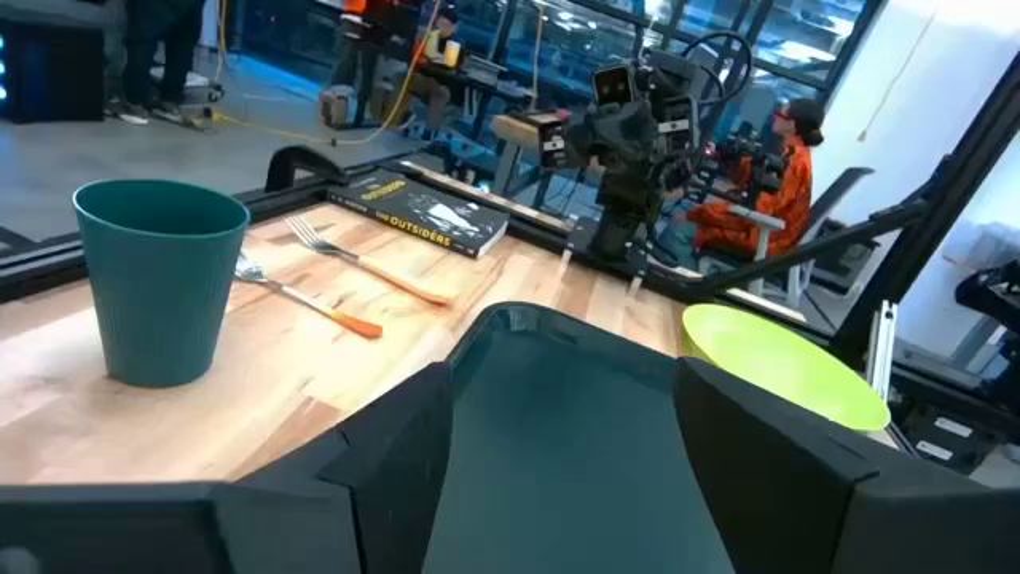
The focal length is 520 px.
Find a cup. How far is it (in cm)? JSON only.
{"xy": [153, 310], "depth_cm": 27.4}
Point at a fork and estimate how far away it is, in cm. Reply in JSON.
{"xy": [313, 239], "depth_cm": 54.6}
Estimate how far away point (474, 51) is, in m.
4.284
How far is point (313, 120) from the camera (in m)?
4.338
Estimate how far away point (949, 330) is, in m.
3.835
